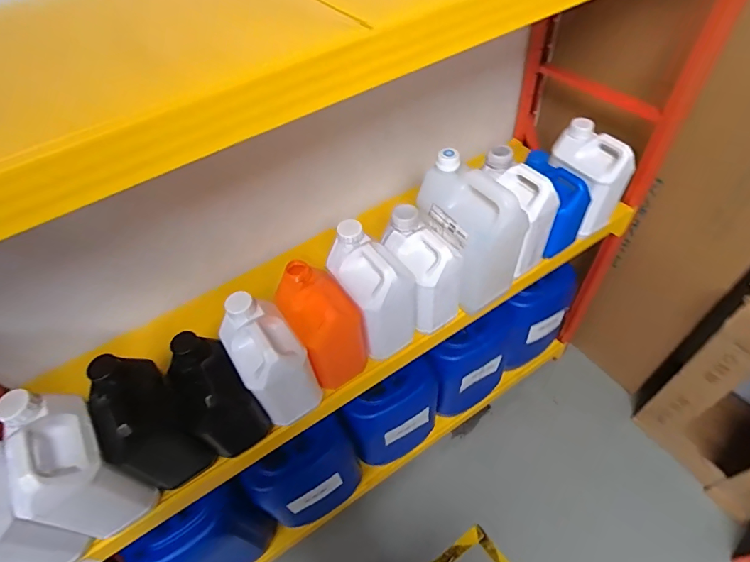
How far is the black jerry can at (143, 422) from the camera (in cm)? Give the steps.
Edge pixels: (94, 358), (179, 486)
True size ≈ 23.7 cm
Size in the image = √((179 - 94)² + (486 - 358)²) = 154 px
Focal length ≈ 430 px
Depth = focal length · true size / size in the image = 430 · 23.7 / 154 = 66.2 cm
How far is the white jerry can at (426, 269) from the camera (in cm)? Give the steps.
Edge pixels: (399, 204), (448, 322)
True size ≈ 24.3 cm
Size in the image = √((448 - 399)² + (322 - 204)²) = 128 px
Depth = focal length · true size / size in the image = 430 · 24.3 / 128 = 81.6 cm
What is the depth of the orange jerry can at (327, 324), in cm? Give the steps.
Edge pixels: (291, 260), (355, 376)
True size ≈ 23.6 cm
Size in the image = √((355 - 291)² + (376 - 260)²) = 132 px
Depth = focal length · true size / size in the image = 430 · 23.6 / 132 = 76.9 cm
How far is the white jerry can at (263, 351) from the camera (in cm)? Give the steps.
Edge pixels: (226, 298), (307, 413)
True size ≈ 23.9 cm
Size in the image = √((307 - 226)² + (413 - 298)²) = 141 px
Depth = focal length · true size / size in the image = 430 · 23.9 / 141 = 72.9 cm
